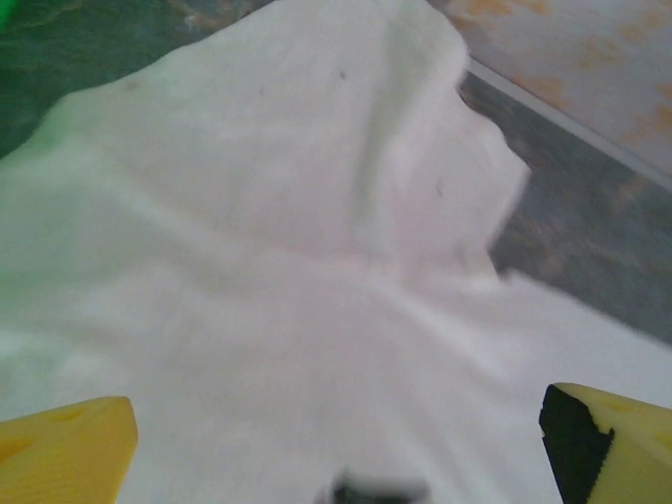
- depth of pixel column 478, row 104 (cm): 24.2
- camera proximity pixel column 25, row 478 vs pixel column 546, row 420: pixel column 25, row 478
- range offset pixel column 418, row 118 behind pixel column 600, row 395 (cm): 15.0
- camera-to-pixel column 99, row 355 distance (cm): 19.0
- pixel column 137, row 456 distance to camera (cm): 19.1
